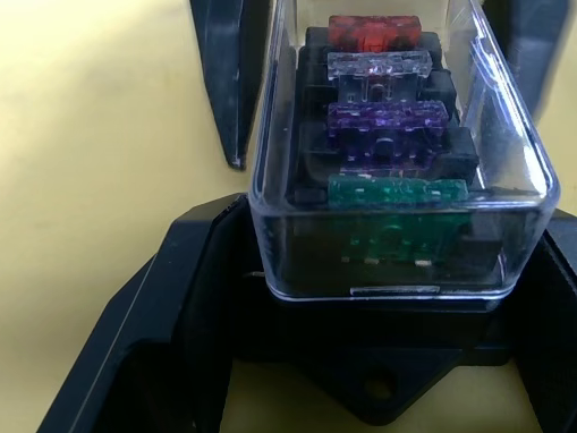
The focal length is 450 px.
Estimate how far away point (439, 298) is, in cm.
6.7
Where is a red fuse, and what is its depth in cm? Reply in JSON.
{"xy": [351, 33], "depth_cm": 9.4}
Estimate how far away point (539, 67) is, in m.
0.089
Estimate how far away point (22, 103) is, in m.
0.145
